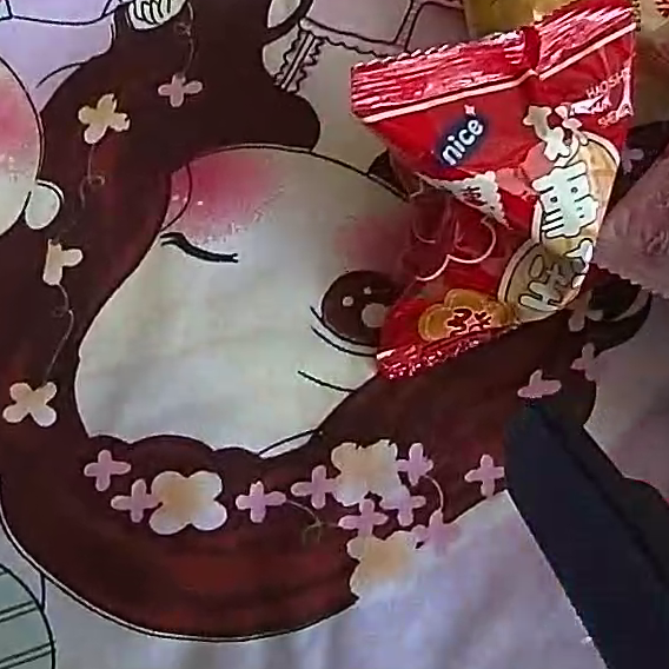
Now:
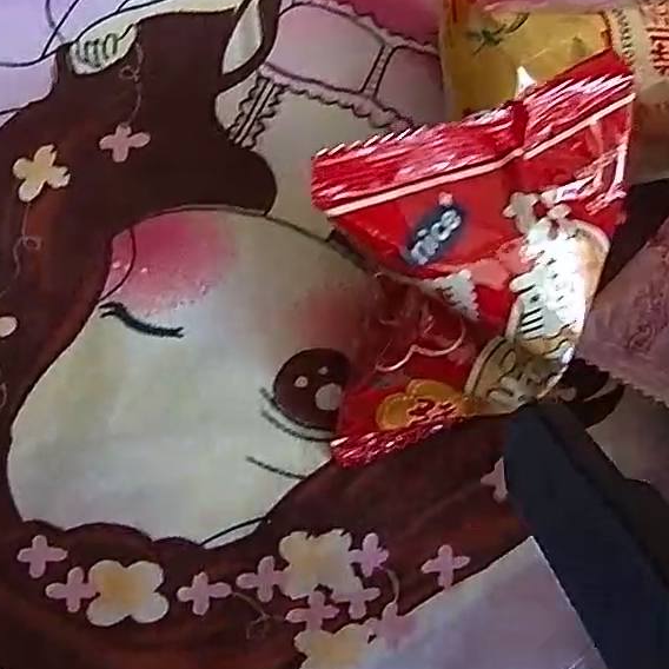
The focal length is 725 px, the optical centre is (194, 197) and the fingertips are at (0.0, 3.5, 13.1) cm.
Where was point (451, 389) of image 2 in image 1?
[485, 297]
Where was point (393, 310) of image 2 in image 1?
[430, 229]
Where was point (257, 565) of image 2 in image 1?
[310, 474]
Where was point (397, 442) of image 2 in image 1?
[438, 356]
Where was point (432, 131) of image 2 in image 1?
[455, 50]
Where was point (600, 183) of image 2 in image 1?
[609, 101]
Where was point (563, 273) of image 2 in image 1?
[579, 177]
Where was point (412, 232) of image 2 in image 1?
[441, 138]
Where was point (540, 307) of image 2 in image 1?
[559, 208]
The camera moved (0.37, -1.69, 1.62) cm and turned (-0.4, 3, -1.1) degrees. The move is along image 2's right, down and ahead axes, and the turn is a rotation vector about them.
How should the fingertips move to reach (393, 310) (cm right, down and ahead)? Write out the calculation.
Match in image 1: (430, 229)
Lens distortion: small
With the camera's turn undone = (430, 229) rotated by (0.4, -3, 1.1) degrees = (388, 228)
Disparity in y = 228 - 310 = -82 px
Pixels from centre = 228 - 197 = 31 px
Depth = (focal length * move down - pixels from centre * move ahead) / disparity = (725 * (-1.69) - 31 * 1.62) / (-82) = (-1225.25 - 50.22) / (-82) = -1275.47 / (-82) = 15.6 cm
Right of the camera = (x - centre x) * depth / focal length = (393 - 194) * 15.6 / 725 = 4.3 cm
Down from the camera = (y - centre y) * depth / focal length = (310 - 197) * 15.6 / 725 = 2.4 cm
Offset = (right, down, depth) - fingertips = (4.3, 2.4, 15.6) - (0.0, 3.5, 13.1) = (4.3, -1.1, 2.5) cm
Would closing now pinch that exact spot? no
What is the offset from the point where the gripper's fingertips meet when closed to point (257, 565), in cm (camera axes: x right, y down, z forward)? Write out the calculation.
Match in image 1: (310, 474)
Lens distortion: too large to triangulate
Depth by eye ≈ 14.3 cm
Right of the camera ≈ 1.4 cm
Down from the camera ≈ 8.0 cm
Offset = (right, down, depth) - fingertips = (1.4, 8.0, 14.3) - (0.0, 3.5, 13.1) = (1.4, 4.5, 1.2) cm
Would closing now pinch that exact spot? no
